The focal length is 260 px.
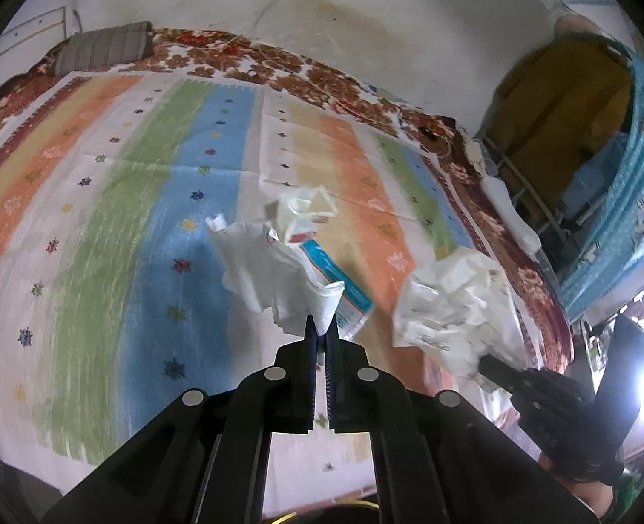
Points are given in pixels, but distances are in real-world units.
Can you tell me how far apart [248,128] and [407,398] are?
552 mm

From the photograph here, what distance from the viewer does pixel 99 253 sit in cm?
22.4

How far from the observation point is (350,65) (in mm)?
856

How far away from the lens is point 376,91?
2.990ft

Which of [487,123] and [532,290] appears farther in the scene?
[487,123]

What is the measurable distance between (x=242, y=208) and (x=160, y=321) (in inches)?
7.76

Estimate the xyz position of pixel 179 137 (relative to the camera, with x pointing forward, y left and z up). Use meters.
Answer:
(0.387, 0.260, 0.227)

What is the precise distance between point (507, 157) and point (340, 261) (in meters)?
1.161

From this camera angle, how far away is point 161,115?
1.311ft

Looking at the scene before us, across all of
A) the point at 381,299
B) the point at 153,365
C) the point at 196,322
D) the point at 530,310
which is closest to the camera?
the point at 153,365

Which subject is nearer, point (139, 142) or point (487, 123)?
point (139, 142)

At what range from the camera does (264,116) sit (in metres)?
0.535

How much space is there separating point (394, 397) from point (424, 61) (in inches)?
49.35

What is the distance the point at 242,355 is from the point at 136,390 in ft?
0.383

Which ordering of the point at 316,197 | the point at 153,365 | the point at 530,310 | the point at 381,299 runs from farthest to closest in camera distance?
the point at 530,310
the point at 381,299
the point at 316,197
the point at 153,365

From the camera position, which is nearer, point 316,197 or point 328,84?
point 316,197

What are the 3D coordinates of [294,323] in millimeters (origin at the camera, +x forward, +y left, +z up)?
(125, 14, -30)

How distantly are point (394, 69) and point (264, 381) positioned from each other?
3.983ft

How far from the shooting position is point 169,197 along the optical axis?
31.2 centimetres

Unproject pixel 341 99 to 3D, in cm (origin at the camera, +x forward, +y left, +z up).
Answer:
(80.3, -7.2, 57.9)

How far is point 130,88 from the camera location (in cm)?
41.1

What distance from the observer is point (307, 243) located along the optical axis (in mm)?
353

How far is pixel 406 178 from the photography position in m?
0.671
